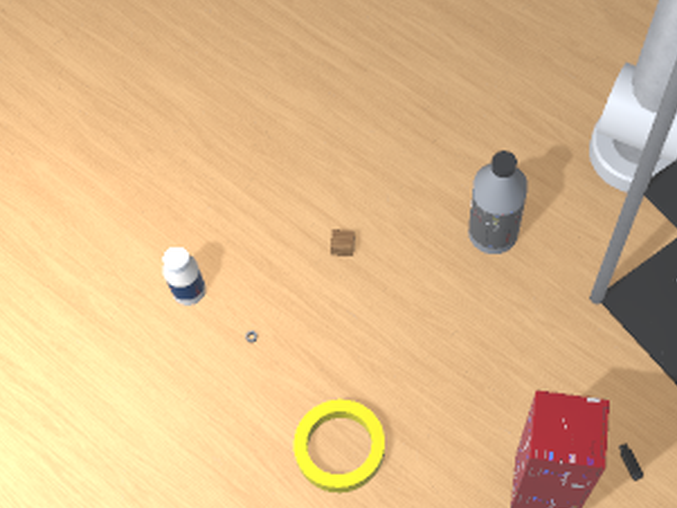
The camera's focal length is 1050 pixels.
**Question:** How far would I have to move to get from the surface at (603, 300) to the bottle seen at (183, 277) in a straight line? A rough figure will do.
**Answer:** 0.5 metres

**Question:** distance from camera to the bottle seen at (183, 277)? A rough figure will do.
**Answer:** 1.3 metres

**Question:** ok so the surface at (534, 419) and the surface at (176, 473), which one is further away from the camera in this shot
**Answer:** The surface at (176, 473)

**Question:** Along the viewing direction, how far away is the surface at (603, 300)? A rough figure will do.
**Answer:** 1.3 metres

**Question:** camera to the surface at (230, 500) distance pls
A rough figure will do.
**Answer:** 1.2 metres

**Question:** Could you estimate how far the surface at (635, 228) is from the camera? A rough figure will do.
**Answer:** 1.4 metres

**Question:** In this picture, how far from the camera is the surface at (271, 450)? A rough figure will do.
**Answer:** 1.3 metres

